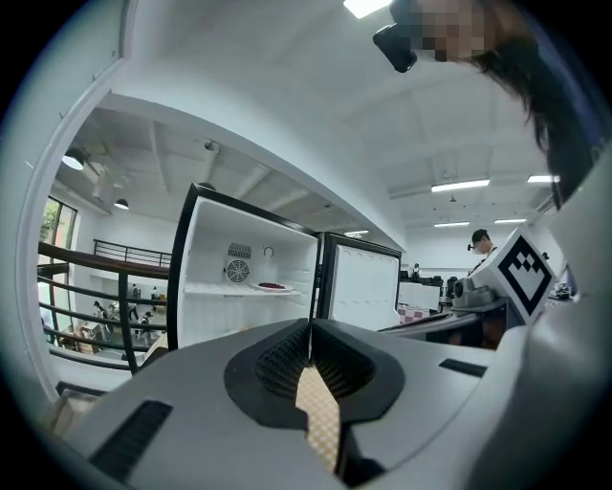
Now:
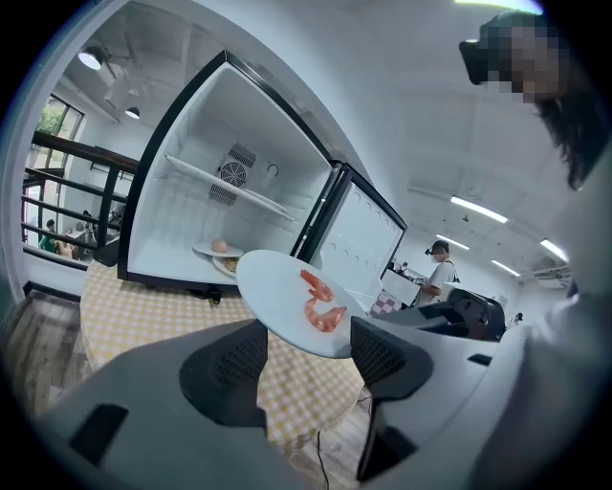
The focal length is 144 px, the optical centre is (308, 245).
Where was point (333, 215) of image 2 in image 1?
[332, 279]
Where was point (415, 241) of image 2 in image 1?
[419, 240]
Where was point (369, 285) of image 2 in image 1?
[389, 317]
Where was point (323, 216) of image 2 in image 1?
[325, 284]
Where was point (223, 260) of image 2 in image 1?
hidden
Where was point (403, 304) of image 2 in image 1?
[430, 311]
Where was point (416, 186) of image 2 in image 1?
[396, 191]
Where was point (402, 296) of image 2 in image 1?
[426, 303]
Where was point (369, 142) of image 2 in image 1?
[339, 175]
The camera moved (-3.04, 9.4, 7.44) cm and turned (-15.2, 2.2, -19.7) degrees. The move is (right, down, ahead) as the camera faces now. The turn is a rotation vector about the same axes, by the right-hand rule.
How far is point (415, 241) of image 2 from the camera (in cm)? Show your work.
Same point in image 1: (419, 240)
Lens distortion: too large to triangulate
Depth: about 464.7 cm
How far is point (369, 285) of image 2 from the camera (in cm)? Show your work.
Same point in image 1: (389, 317)
Lens distortion: too large to triangulate
Depth: about 56.1 cm
